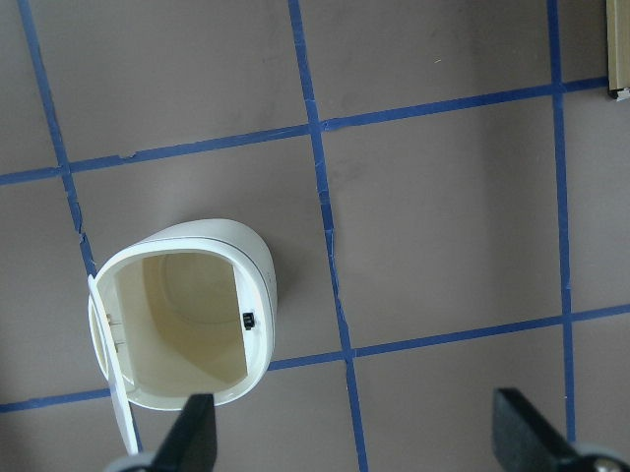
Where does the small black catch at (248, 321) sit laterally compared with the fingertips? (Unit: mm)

62 mm left.

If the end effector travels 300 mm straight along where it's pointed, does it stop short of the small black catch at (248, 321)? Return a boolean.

False

